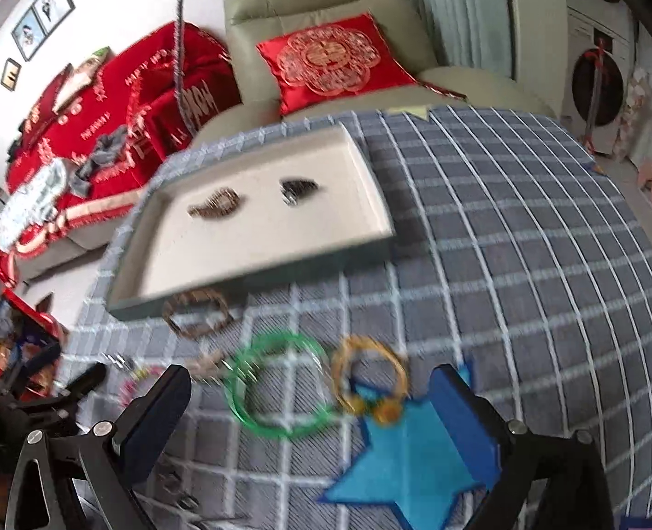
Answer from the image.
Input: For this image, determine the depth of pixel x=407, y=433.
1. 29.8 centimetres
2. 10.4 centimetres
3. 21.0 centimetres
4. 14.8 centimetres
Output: 4
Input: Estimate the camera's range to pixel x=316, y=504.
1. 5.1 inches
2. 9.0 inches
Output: 1
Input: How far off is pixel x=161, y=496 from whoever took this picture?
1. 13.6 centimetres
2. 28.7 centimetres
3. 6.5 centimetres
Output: 1
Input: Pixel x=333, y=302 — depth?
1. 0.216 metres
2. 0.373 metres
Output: 1
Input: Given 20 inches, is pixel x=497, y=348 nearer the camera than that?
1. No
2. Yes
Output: 2
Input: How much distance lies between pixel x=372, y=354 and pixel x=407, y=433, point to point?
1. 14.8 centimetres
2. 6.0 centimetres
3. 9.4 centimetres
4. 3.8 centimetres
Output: 2
